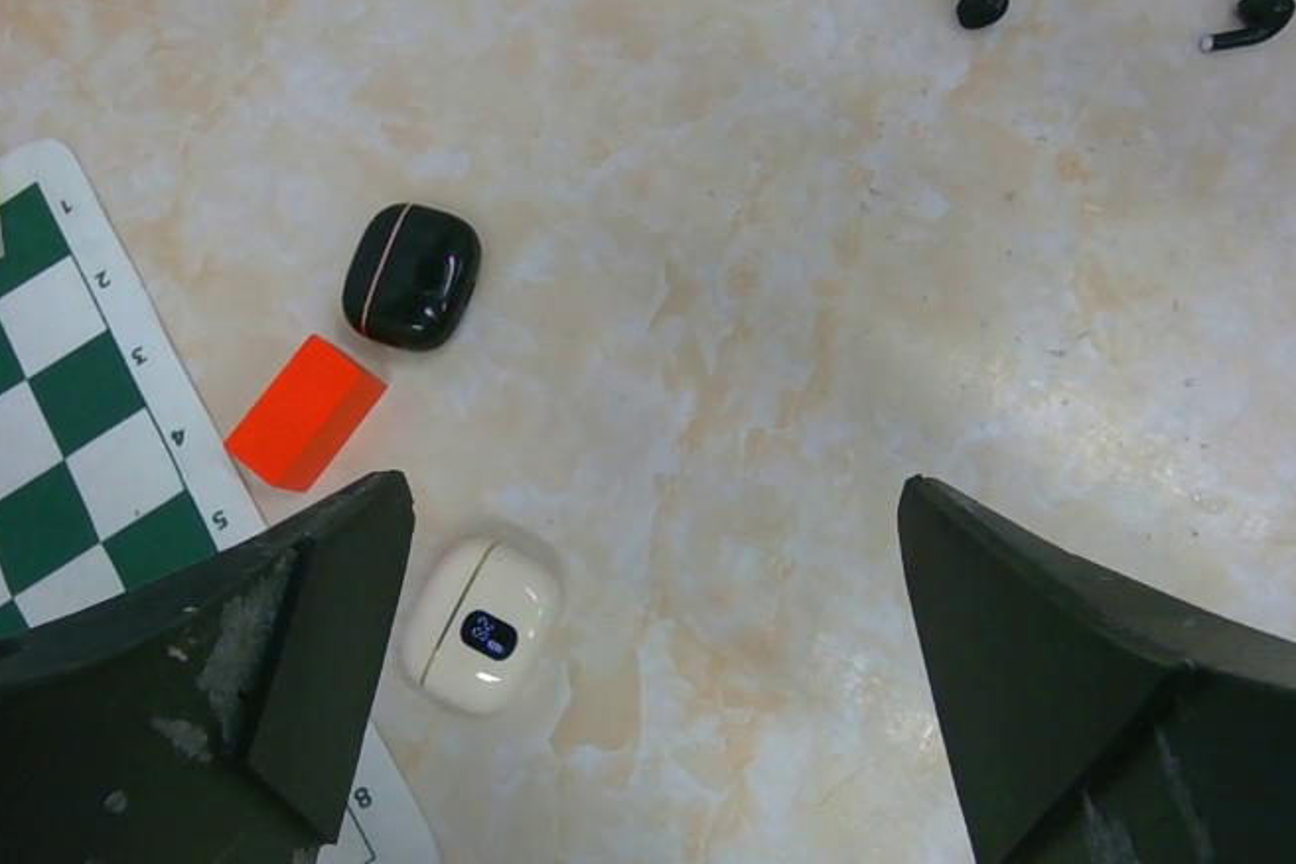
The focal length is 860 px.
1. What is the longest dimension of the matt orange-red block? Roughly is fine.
about 5 centimeters
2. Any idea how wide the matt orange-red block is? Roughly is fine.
about 3 centimeters
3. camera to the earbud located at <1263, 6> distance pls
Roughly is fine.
about 32 centimeters
